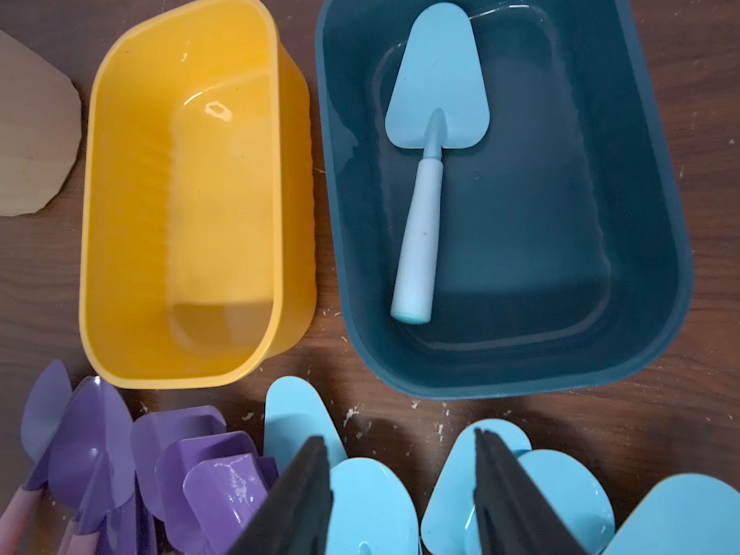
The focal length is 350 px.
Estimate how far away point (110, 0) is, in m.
0.380
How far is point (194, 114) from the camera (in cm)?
32.6
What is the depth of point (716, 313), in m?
0.206
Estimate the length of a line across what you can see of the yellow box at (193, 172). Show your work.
Actual size ≈ 25.2 cm
Edge pixels: (190, 3), (199, 387)
Size in pixels = √((199 − 190)² + (387 − 3)²) = 384 px
